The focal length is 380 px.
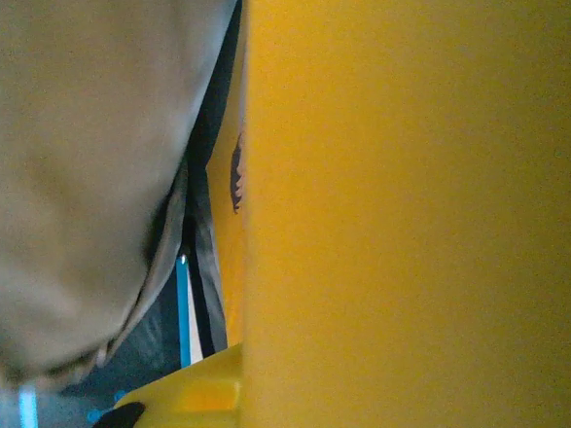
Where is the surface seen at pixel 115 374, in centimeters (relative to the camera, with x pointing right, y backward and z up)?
(-26.6, -59.1, -25.2)

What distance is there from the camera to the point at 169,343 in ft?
2.073

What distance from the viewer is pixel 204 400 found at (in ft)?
0.214

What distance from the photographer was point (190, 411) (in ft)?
0.199

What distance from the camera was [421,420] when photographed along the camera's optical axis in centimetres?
5.0

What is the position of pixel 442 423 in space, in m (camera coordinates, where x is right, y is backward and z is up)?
(0.021, -0.049, -0.028)

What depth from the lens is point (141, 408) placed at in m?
0.061

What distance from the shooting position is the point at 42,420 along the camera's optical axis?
543 mm

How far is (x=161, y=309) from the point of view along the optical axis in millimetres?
622

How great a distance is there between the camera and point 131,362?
602mm

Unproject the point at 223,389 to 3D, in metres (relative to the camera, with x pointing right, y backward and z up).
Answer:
(-0.011, -0.069, -0.032)

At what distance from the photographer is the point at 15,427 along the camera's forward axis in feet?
1.730
